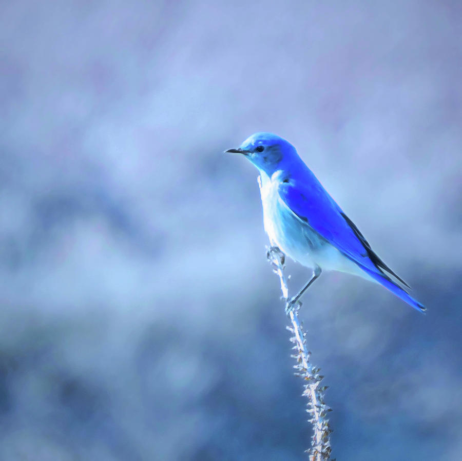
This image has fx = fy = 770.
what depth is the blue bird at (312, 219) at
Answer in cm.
50.2 centimeters

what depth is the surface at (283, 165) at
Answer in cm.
51.6 centimeters

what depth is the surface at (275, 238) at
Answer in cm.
50.7 centimeters

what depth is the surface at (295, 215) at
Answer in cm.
50.1 centimeters

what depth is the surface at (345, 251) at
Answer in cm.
50.0 centimeters

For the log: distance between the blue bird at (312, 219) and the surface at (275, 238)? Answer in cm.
2.7 centimeters

